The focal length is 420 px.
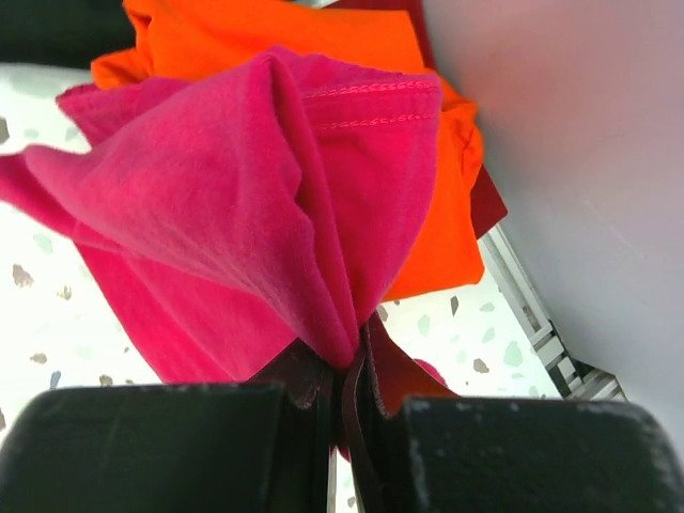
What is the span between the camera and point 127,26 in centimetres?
24.8

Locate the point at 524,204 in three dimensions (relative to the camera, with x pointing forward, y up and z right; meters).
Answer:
(0.379, 0.053, 0.157)

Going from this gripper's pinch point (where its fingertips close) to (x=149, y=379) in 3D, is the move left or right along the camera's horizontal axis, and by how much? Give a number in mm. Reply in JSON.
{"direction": "left", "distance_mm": 155}

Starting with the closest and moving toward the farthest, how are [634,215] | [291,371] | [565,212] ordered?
1. [291,371]
2. [634,215]
3. [565,212]

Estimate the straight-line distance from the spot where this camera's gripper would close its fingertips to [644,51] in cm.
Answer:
20.5

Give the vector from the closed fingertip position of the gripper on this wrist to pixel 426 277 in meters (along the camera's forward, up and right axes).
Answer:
(0.156, 0.008, 0.057)

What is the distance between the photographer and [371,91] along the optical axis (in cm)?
12.3

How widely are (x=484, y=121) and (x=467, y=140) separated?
1.35 inches

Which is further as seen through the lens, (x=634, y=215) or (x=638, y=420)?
(x=634, y=215)

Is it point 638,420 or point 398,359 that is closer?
point 638,420

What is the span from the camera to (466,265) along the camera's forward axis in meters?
0.319

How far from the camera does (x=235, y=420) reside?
3.2cm

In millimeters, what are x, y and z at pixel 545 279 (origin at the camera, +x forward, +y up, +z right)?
(423, -17, 197)

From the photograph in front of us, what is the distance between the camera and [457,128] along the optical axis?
32.9 centimetres

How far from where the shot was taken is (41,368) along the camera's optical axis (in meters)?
0.303

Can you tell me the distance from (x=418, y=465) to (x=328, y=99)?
0.112 metres

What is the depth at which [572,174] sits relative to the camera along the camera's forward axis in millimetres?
307

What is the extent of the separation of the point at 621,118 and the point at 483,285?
18.6 cm

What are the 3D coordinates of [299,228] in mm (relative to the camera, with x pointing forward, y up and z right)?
(97, 8, -12)

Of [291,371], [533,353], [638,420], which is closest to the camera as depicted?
[638,420]

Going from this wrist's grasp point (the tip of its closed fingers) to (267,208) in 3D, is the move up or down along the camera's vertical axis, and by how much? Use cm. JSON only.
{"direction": "up", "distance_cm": 3.0}

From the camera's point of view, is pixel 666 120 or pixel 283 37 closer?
pixel 666 120

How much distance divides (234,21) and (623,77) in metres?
0.228

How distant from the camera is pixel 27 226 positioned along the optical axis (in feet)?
0.954

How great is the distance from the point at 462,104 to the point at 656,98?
0.484 feet

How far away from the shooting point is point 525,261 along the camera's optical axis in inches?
17.01

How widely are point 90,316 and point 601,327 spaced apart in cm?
44.2
